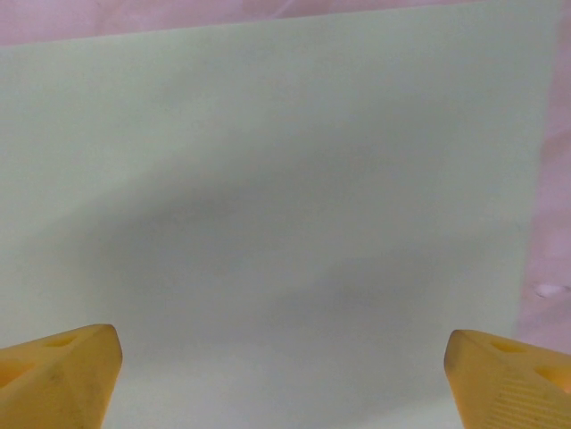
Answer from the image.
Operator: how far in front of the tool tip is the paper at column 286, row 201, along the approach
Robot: 3.0 centimeters
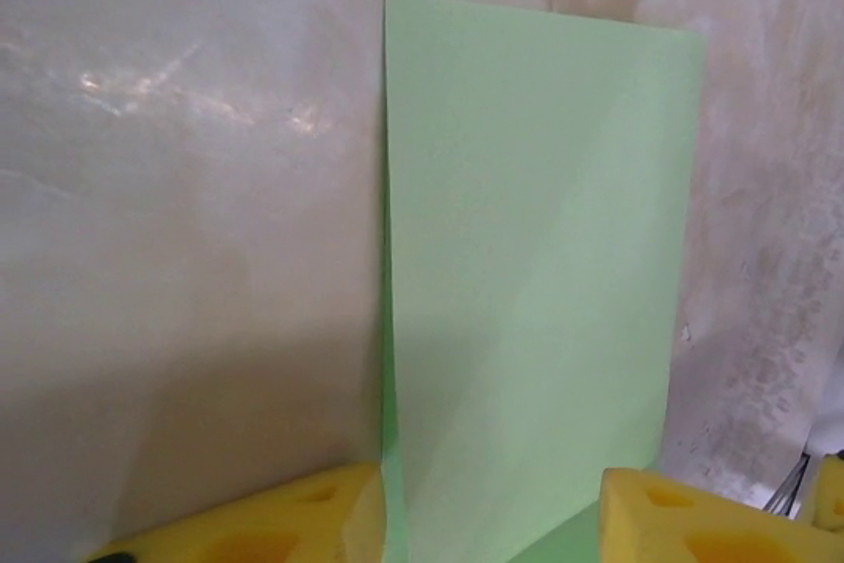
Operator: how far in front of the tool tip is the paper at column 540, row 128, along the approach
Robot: 3.4 centimeters
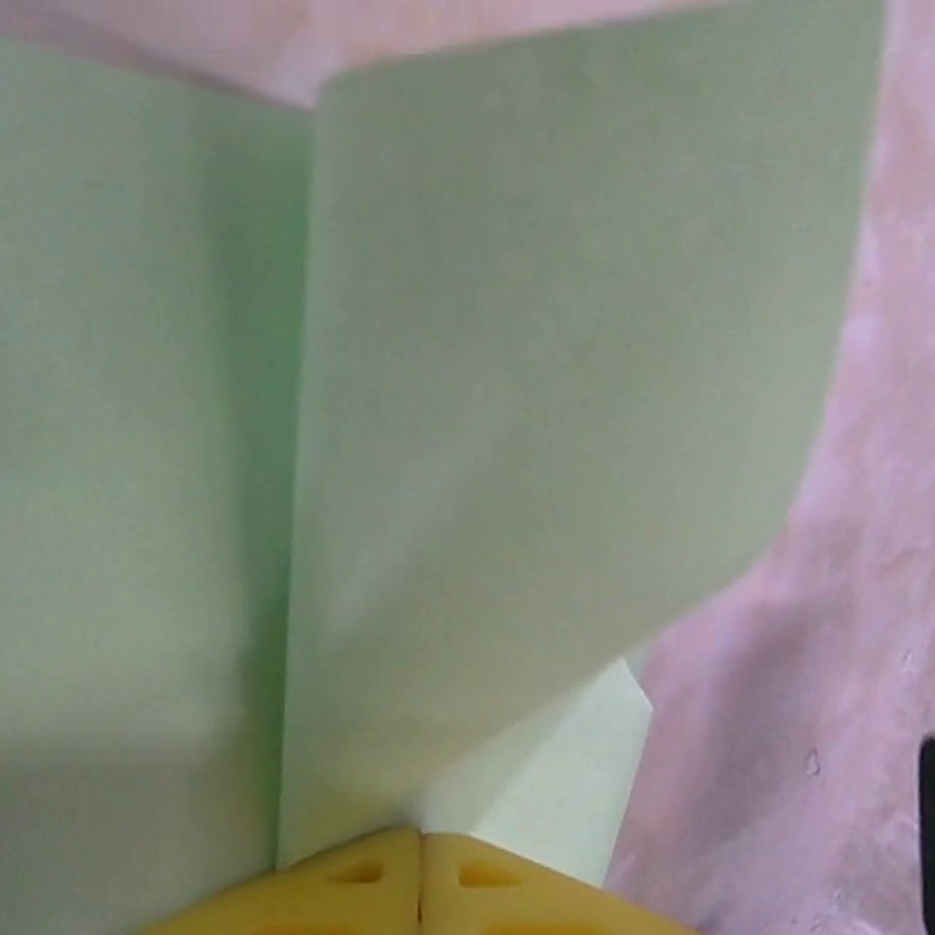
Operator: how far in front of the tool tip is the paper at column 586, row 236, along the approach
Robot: 1.9 centimeters
